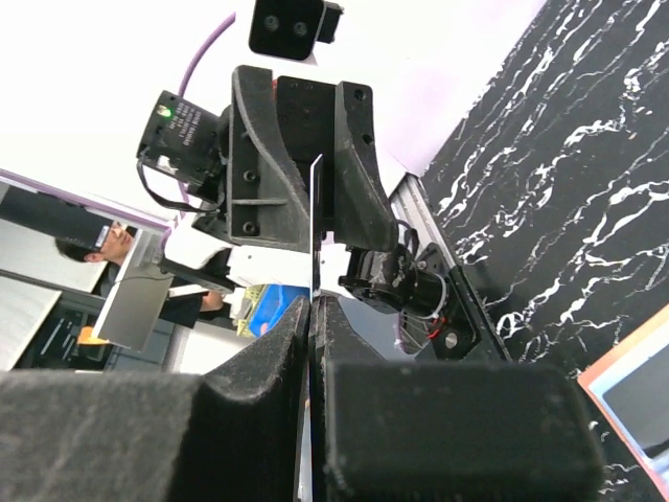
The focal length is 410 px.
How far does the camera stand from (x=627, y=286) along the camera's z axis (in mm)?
351

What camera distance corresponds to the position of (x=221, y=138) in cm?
30.1

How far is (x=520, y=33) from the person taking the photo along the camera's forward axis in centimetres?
63.1

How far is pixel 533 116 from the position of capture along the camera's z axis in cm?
53.5

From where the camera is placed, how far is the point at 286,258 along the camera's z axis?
568mm

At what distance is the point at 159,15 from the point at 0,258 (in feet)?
8.803

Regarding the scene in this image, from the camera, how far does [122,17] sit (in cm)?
61.6

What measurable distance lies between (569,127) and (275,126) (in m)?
0.401

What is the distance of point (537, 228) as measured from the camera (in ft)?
1.519

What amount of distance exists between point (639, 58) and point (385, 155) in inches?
15.99

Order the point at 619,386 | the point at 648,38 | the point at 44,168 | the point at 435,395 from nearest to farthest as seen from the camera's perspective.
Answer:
the point at 435,395, the point at 619,386, the point at 648,38, the point at 44,168

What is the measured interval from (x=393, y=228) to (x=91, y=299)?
2981mm

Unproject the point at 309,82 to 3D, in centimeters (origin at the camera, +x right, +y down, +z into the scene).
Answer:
(-1.6, -10.6, 25.2)

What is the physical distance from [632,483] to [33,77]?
36.22 inches

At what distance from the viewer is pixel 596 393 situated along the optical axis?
0.333m

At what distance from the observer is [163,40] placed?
2.089 ft

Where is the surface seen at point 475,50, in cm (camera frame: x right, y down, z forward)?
(22.3, -32.5, 65.0)

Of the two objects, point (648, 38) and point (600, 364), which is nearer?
point (600, 364)

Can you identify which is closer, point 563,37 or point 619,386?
point 619,386

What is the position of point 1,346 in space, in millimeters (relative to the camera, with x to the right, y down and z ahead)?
(-1999, 549, 2436)

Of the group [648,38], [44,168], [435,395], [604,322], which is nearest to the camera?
[435,395]

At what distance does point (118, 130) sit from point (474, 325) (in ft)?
2.195

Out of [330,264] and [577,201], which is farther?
[330,264]
